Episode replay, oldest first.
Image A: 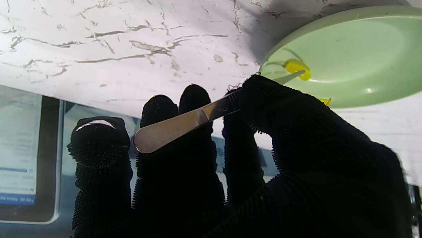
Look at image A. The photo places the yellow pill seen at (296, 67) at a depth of 143 mm.
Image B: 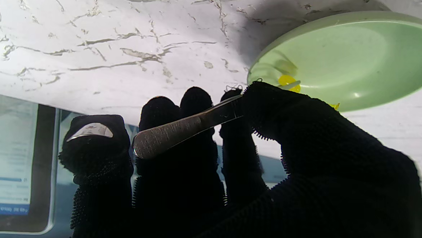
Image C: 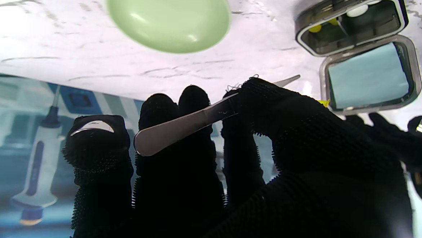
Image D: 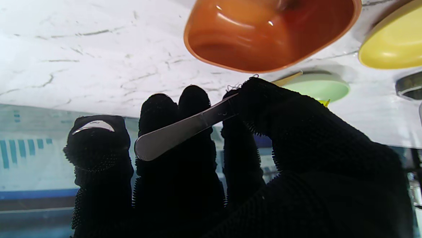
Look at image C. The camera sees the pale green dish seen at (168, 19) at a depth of 183 mm.
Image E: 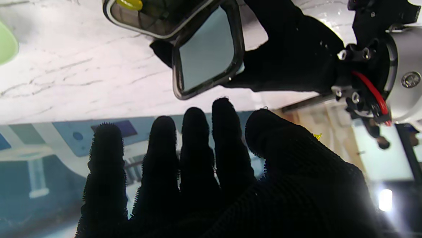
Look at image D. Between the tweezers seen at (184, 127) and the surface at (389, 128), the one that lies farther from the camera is the surface at (389, 128).
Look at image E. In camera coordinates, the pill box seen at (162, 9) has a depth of 155 mm.
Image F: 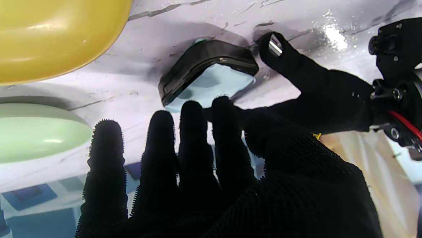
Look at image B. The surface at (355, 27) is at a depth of 104 mm.
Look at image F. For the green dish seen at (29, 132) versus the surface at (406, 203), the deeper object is the surface at (406, 203).
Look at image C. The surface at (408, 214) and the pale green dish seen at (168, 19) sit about 199 mm from each other.
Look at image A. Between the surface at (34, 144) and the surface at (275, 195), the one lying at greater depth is the surface at (34, 144).
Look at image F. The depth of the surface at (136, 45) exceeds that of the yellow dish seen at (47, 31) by 37 mm.
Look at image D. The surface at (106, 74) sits 270 mm from the camera.
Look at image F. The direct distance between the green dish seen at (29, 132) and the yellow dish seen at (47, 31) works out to 128 mm.
